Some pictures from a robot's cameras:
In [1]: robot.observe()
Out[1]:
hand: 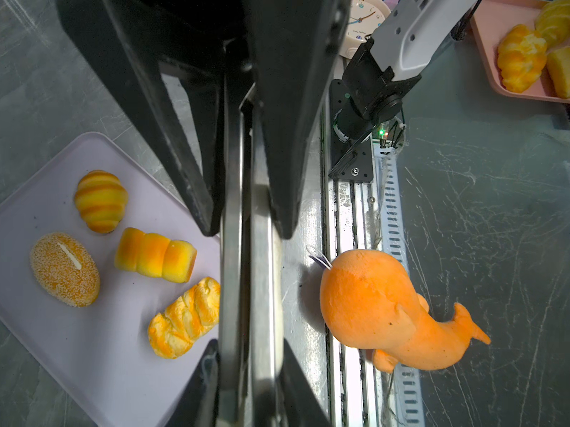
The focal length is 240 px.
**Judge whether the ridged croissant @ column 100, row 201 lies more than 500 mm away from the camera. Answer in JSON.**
{"result": false}

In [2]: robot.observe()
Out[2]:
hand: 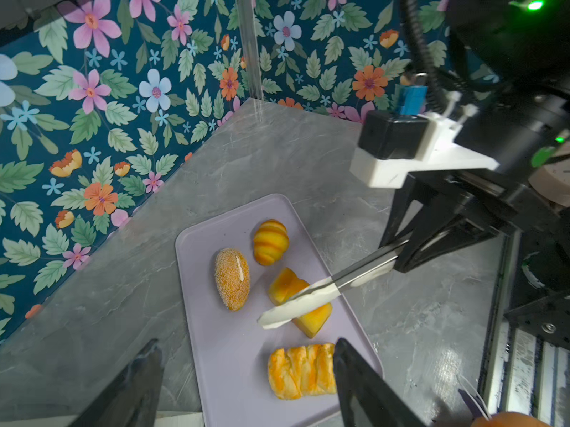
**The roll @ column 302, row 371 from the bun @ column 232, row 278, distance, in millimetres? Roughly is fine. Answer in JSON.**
{"result_mm": 166}

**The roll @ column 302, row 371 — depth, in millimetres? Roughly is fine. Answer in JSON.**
{"result_mm": 332}

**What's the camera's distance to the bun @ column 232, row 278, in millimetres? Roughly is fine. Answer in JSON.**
{"result_mm": 402}

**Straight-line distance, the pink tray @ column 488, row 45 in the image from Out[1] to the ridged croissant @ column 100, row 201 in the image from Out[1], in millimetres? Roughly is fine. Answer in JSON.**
{"result_mm": 785}

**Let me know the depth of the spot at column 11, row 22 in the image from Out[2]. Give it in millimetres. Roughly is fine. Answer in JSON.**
{"result_mm": 275}

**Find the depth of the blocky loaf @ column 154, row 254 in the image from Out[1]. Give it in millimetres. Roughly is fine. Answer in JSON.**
{"result_mm": 274}

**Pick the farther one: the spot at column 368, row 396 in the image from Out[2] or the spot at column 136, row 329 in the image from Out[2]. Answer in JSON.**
{"result": "spot at column 136, row 329 in the image from Out[2]"}

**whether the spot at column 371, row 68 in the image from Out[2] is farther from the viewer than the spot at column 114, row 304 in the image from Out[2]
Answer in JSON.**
{"result": true}

